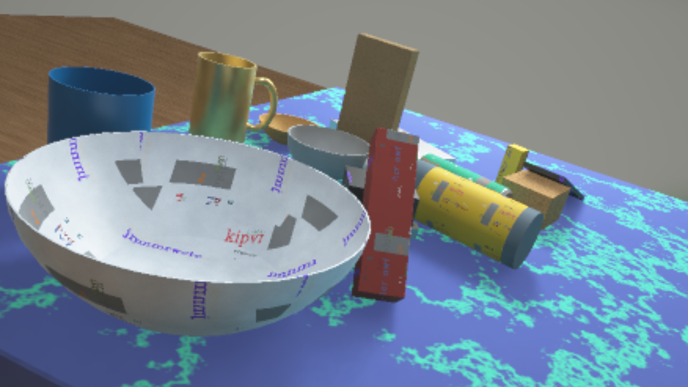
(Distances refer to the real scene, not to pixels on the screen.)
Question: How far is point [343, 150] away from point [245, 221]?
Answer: 292 mm.

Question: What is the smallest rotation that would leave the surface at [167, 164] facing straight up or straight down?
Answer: 63°.

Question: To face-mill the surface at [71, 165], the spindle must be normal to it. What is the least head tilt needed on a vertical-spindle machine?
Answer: 69°.

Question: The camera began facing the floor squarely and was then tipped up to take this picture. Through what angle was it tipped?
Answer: 69°.

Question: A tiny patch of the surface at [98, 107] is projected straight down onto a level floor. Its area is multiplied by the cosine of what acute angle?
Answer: 90°.

